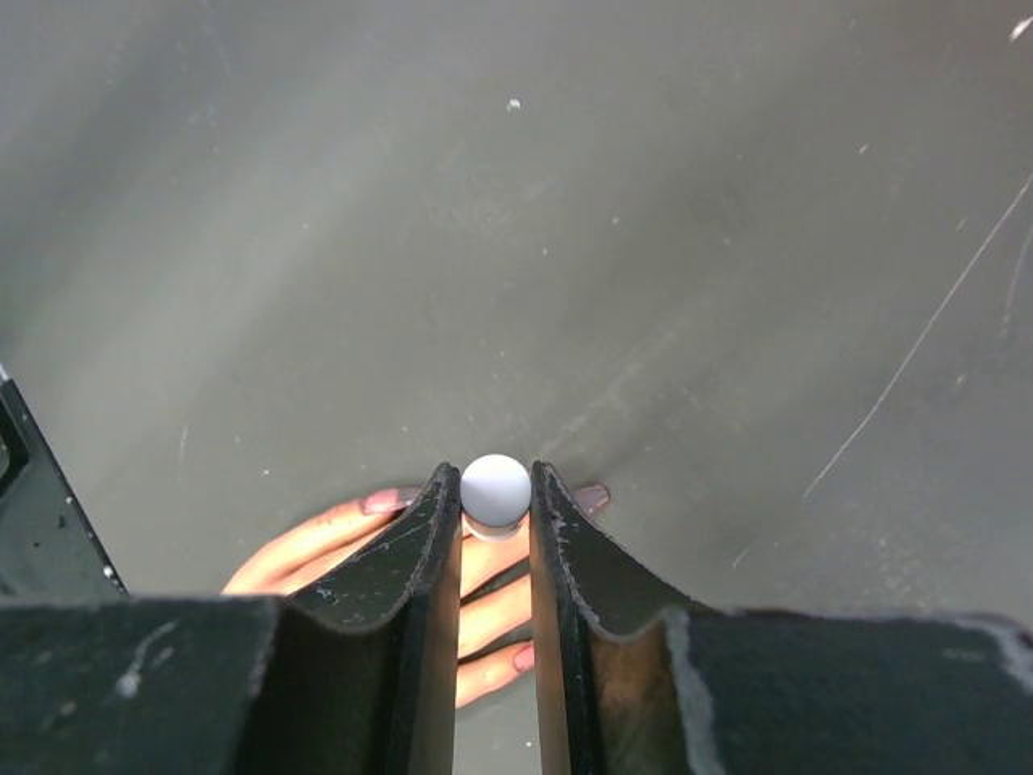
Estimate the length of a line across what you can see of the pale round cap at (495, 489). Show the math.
True span ≈ 1.8 cm
Opposite edges: (495, 454), (495, 538)
Span in the image = 538 - 454 = 84 px
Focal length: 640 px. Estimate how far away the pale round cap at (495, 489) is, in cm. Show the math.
Distance = focal length · true span / span in the image = 640 · 1.8 / 84 = 13.7 cm
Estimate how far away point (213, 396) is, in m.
0.288
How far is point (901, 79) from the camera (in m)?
0.195
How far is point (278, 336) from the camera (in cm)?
27.6
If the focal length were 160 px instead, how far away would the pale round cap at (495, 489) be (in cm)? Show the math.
Distance = focal length · true span / span in the image = 160 · 1.8 / 84 = 3.4 cm
